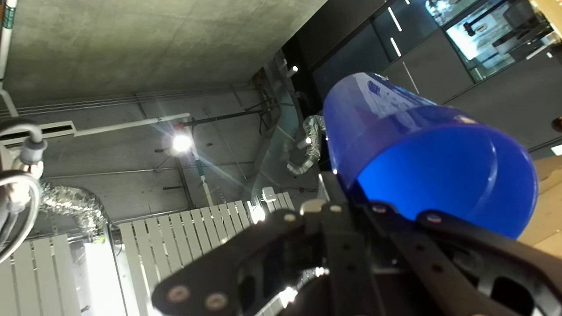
3D distance between the surface at (501, 101) and the surface at (204, 23): 4.19 m
the surface at (501, 101) camera range: 4.59 m
the surface at (204, 23) depth: 3.80 m
